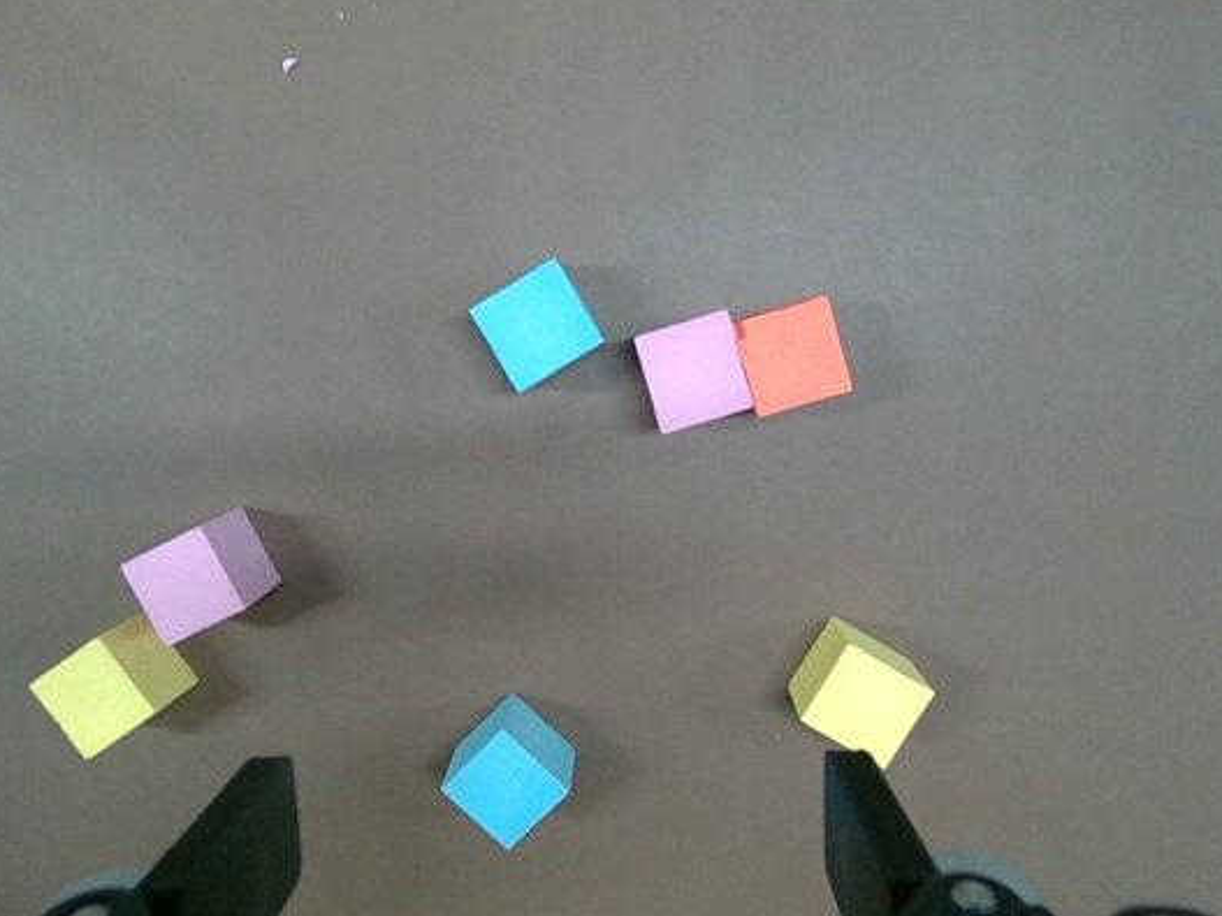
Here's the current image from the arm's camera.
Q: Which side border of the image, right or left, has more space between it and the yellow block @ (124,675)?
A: right
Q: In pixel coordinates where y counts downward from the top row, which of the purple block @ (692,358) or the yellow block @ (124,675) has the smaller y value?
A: the purple block
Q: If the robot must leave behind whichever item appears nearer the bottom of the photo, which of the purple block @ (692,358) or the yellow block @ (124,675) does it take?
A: the purple block
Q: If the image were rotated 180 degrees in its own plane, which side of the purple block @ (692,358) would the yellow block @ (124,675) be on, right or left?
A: right
